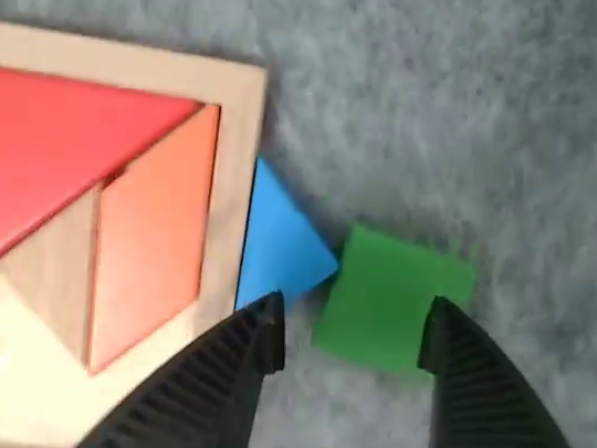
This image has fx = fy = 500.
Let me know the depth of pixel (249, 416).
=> It's 0.105 metres away.
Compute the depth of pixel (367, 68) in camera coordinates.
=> Looks like 0.130 metres.
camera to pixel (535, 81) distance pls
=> Around 0.131 metres.
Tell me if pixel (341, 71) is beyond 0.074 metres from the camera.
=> yes
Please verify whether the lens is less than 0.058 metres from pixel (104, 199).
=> no
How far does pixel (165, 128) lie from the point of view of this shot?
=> Depth: 0.122 metres.
